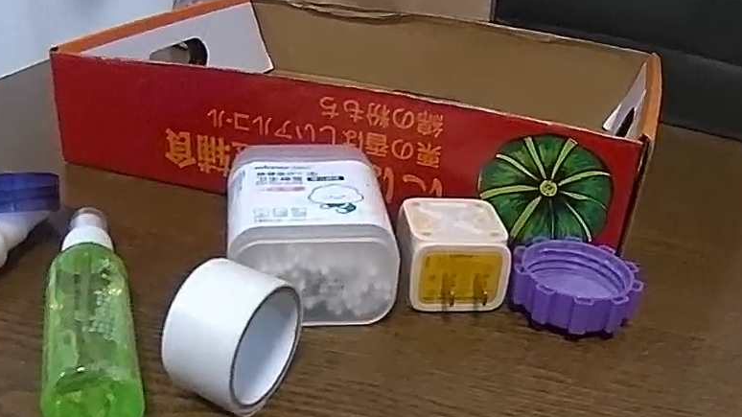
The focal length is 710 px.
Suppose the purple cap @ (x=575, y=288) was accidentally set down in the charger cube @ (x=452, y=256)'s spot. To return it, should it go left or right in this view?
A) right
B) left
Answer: A) right
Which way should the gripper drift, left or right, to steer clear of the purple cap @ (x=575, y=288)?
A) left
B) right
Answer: A) left
